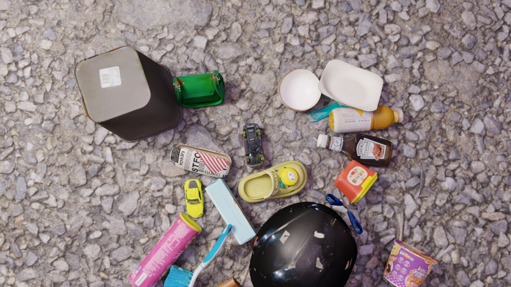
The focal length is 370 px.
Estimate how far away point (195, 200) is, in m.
0.97
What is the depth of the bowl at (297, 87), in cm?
99.4
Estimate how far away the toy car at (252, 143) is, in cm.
98.9
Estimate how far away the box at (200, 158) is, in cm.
99.2
